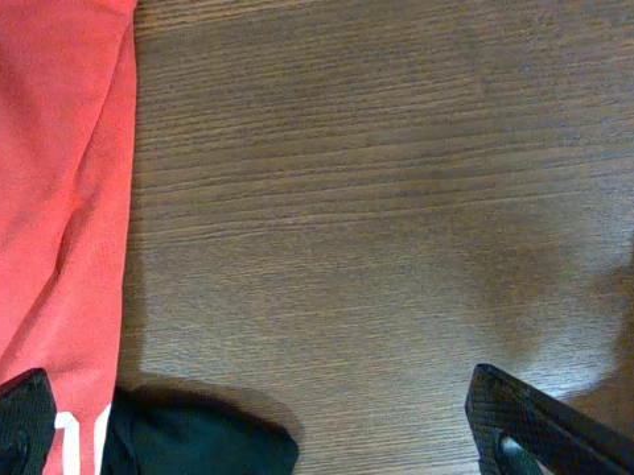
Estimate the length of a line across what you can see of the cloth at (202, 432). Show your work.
Actual span ≈ 9.4 cm
Edges: (108, 432), (285, 432)
Span in the image = 285 - 108 = 177 px
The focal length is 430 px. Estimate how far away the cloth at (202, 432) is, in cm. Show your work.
Distance = focal length * actual span / span in the image = 430 * 9.4 / 177 = 22.8 cm
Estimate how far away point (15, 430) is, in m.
0.08
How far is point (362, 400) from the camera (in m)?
0.23
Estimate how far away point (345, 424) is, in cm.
23.1
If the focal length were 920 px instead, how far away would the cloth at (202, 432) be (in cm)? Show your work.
Distance = focal length * actual span / span in the image = 920 * 9.4 / 177 = 48.9 cm
